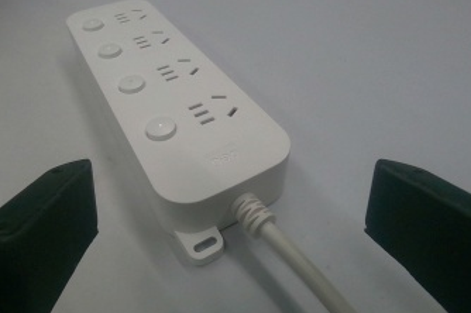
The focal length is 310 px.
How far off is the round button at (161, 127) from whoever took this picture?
14.7 centimetres
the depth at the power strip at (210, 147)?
14.1 centimetres
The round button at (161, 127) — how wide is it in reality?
1.4 centimetres
